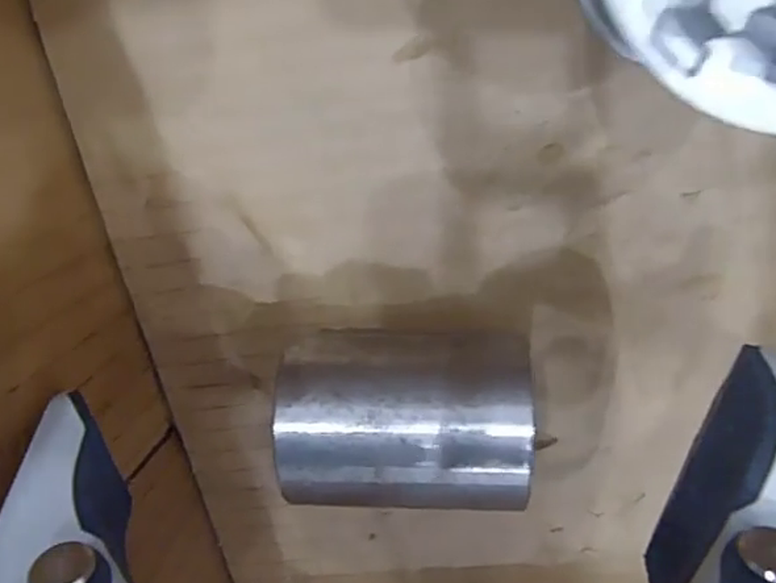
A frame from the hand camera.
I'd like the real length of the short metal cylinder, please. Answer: about 5.2 cm
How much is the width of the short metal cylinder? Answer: about 3.6 cm
